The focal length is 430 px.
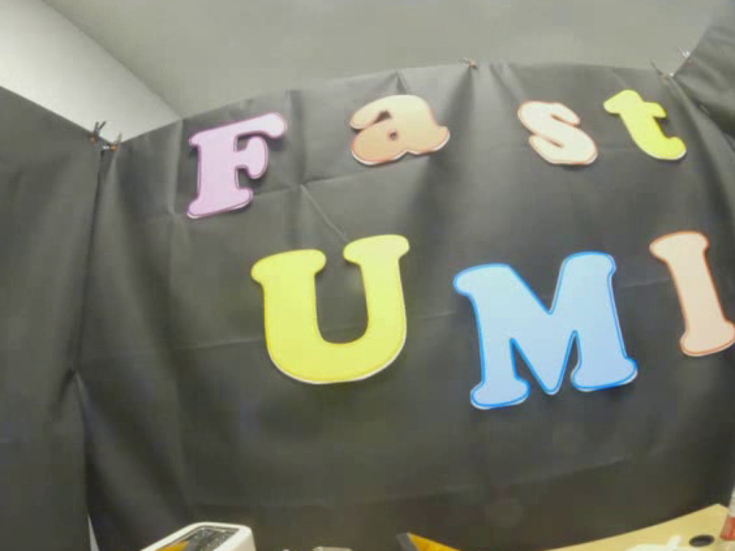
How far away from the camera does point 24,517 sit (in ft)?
1.691

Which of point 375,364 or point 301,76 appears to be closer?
point 375,364

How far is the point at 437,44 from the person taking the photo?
2183 mm

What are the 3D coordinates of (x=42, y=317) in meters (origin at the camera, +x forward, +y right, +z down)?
(0.818, -0.816, 0.089)

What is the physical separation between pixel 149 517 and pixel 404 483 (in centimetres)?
61.9

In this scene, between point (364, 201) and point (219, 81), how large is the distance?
6.649ft

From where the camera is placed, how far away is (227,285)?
0.942 metres

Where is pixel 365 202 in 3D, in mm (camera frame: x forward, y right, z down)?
(982, -1, -198)

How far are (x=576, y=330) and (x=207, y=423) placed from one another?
2.800 ft

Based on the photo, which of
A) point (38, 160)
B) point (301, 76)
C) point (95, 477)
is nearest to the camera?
point (95, 477)

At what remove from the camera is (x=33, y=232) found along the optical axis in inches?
34.33

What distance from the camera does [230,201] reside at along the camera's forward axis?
1057 millimetres

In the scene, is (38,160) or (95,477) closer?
(95,477)

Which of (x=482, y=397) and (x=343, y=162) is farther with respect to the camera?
(x=343, y=162)

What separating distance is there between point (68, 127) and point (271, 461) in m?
1.433

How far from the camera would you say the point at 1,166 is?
0.809m

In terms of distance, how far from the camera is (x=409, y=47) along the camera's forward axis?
220.5 centimetres

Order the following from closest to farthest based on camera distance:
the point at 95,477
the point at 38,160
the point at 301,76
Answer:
the point at 95,477 < the point at 38,160 < the point at 301,76

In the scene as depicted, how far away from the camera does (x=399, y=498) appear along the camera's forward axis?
29.66 inches

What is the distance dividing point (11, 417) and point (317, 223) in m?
0.891

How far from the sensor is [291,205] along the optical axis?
1.009 metres

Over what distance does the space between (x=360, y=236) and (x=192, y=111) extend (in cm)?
229.4

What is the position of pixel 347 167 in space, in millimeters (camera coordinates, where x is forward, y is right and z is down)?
(1032, -44, -314)
